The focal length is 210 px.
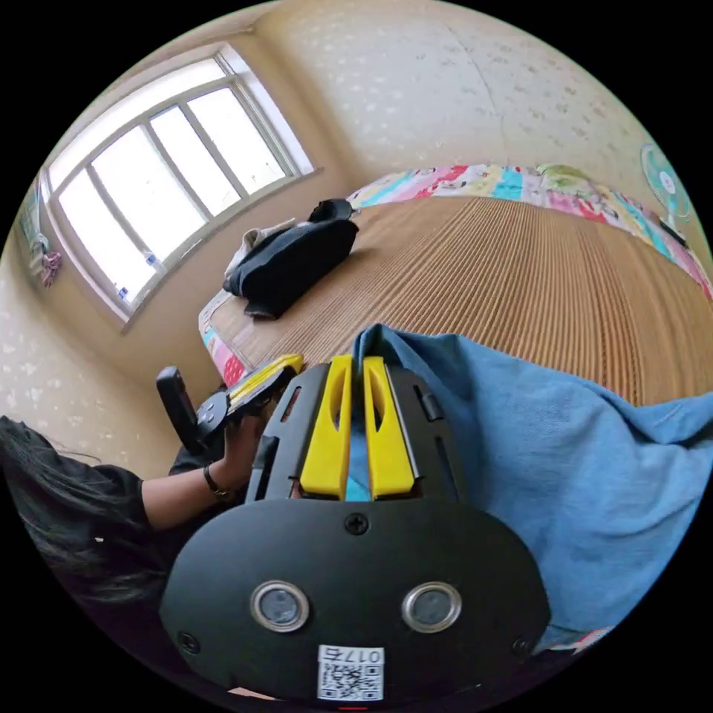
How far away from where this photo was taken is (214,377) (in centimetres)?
137.8

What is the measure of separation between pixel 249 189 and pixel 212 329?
147.0 centimetres

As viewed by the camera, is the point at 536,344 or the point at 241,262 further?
the point at 241,262

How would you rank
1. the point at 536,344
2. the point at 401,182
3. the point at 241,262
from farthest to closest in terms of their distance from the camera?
the point at 401,182, the point at 241,262, the point at 536,344

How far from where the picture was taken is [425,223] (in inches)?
19.13

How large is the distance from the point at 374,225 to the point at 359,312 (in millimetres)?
459

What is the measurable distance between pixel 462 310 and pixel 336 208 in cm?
91.4

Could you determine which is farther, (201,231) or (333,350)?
(201,231)

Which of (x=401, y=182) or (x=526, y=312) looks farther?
(x=401, y=182)

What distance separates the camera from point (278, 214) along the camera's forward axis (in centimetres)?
125.4

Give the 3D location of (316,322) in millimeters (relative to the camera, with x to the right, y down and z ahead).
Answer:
(-78, -79, 390)

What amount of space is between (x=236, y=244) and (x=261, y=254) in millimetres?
1052

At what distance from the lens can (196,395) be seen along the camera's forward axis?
4.335 feet

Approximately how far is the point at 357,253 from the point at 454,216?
304mm

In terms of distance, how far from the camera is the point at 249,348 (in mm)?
435

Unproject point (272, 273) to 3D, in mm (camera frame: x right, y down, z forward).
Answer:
(-199, -212, 439)

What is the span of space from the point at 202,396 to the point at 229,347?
127.1cm

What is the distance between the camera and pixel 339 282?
450 millimetres

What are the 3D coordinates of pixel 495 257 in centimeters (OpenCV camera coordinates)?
(26.0, -20.0, 31.0)

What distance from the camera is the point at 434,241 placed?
0.414 meters

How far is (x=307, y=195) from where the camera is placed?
1317mm

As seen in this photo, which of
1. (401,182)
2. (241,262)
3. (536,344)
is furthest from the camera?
(401,182)

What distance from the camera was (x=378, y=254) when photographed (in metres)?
0.464
